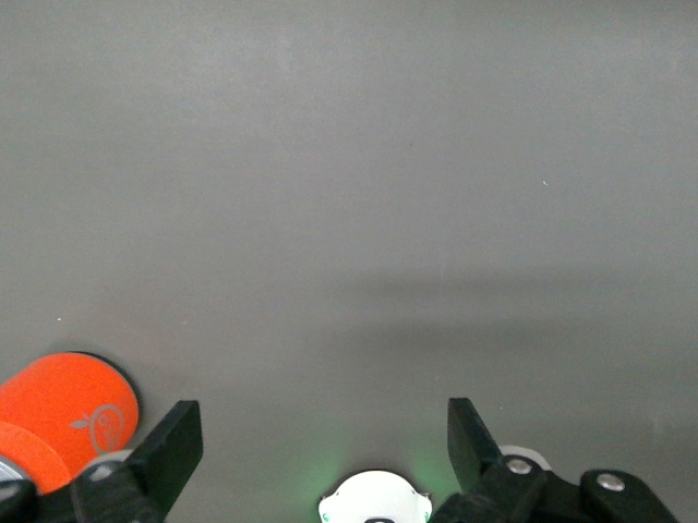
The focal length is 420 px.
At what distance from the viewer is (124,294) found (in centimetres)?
60.7

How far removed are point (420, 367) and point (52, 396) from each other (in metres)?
0.496

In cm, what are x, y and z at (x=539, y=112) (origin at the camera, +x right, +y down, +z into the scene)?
(24.6, -20.2, 55.2)

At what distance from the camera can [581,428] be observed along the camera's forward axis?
67.8cm

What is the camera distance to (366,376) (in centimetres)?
64.8

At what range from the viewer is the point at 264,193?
574 mm

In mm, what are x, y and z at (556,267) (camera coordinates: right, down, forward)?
(296, 2, 609)

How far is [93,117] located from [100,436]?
1.368 ft

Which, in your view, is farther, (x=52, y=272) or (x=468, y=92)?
(x=52, y=272)

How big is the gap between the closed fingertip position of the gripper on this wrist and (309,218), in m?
0.442

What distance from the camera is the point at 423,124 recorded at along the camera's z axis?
1.820 feet

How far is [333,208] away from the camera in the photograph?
0.581 m

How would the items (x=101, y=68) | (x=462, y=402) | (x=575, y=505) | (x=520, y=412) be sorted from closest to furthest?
(x=575, y=505)
(x=462, y=402)
(x=101, y=68)
(x=520, y=412)

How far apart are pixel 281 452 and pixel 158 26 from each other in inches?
24.94

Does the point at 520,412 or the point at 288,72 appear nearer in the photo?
the point at 288,72

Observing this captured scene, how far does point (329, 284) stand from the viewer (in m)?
0.609

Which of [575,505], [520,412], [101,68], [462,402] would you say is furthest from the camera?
[520,412]

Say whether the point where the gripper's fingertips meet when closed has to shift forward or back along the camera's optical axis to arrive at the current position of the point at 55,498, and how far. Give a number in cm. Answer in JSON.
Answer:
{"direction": "back", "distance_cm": 5.7}

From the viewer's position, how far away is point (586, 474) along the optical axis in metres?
0.101

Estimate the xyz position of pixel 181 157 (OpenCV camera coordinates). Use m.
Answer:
(-0.227, -0.145, 0.560)

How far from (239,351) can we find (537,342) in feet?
1.476

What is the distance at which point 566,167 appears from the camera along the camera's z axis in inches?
22.51

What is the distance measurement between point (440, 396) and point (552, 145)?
0.399 meters

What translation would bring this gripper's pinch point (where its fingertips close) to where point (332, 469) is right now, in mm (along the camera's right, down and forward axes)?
(-23, 271, 526)

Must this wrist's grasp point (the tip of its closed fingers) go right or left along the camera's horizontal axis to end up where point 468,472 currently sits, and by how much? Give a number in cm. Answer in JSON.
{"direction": "right", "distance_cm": 4.5}

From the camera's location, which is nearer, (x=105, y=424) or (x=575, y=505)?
(x=575, y=505)

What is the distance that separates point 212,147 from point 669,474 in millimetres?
890
